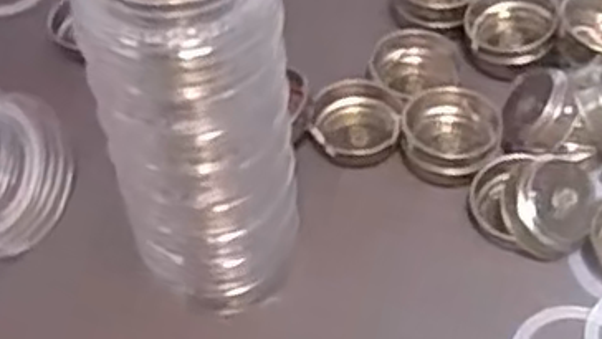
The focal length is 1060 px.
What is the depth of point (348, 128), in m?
0.491
